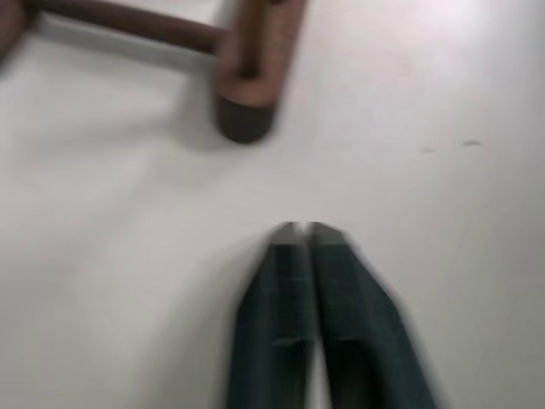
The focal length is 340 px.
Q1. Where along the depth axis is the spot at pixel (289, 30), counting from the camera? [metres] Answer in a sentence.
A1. It's about 0.114m away.

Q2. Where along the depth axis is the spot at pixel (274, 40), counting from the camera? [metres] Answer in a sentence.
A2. It's about 0.109m away.

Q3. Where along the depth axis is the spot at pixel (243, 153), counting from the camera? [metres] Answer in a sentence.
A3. It's about 0.114m away.

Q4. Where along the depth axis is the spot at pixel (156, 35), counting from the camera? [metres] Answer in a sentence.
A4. It's about 0.117m away.

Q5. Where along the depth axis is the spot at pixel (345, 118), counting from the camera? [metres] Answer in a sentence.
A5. It's about 0.125m away.

